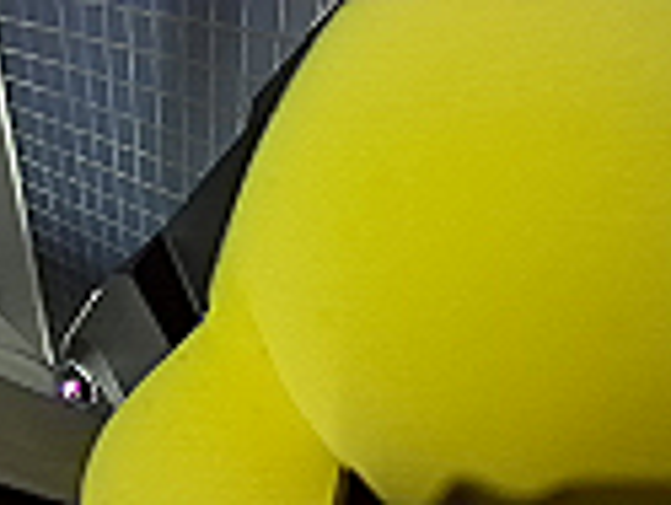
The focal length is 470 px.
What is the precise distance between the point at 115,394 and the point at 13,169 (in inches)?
29.43

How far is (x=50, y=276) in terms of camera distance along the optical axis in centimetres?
106.6

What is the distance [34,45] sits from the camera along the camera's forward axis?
0.801m

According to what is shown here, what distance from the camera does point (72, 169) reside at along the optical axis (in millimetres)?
868

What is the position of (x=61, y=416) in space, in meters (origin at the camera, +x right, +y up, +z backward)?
(-0.113, -0.067, -0.187)

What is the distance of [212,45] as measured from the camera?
1.951 feet

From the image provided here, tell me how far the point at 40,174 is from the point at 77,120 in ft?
0.682

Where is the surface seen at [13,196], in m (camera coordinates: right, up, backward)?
(-0.702, 0.123, -0.988)

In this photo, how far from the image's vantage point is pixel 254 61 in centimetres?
56.5

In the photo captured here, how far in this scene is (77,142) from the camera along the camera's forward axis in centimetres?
82.8

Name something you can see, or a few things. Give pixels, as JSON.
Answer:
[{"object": "bright yellow sponge", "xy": [496, 228]}]

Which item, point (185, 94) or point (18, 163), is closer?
point (185, 94)

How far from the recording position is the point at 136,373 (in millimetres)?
439

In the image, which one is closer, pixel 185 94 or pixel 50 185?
pixel 185 94

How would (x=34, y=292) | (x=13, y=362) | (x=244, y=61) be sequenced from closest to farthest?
(x=244, y=61), (x=13, y=362), (x=34, y=292)

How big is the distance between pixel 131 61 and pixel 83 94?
15.0 cm

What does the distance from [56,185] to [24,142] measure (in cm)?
11.6

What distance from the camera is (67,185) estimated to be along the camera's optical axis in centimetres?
89.4
